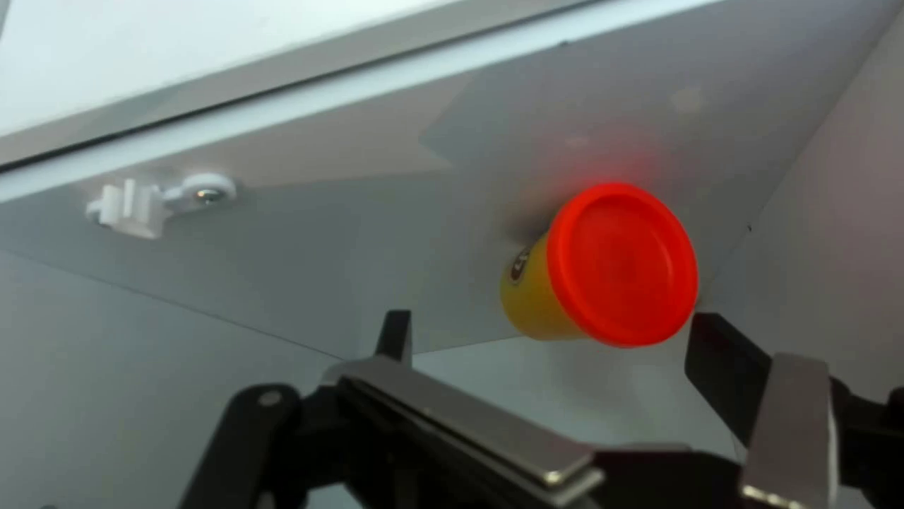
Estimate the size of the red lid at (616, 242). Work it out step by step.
Actual size ≈ 5.0 cm
Endpoints: (604, 184), (639, 345)
Size in pixels = √((639 - 604)² + (345 - 184)²) = 165 px
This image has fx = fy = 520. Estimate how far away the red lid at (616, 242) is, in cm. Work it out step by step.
Distance = focal length · actual size / size in pixels = 520 · 5.0 / 165 = 15.8 cm
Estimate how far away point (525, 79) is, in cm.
11.5
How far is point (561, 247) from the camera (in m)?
0.153
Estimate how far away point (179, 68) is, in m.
0.113
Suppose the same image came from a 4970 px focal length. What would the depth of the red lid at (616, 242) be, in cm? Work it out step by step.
Distance = focal length · actual size / size in pixels = 4970 · 5.0 / 165 = 150.6 cm
